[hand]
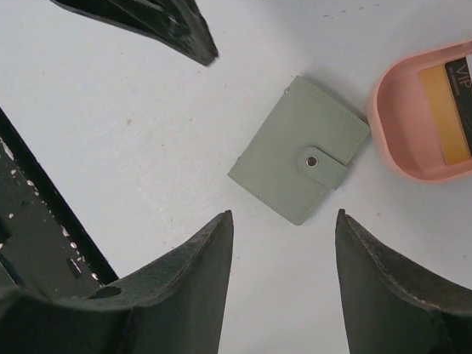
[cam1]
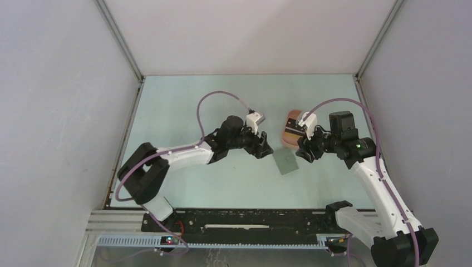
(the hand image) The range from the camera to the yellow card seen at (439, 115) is 29.5 cm.
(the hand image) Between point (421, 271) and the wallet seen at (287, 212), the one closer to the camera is point (421, 271).
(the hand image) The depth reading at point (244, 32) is 32.4 cm.
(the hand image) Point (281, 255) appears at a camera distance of 32.1 cm.
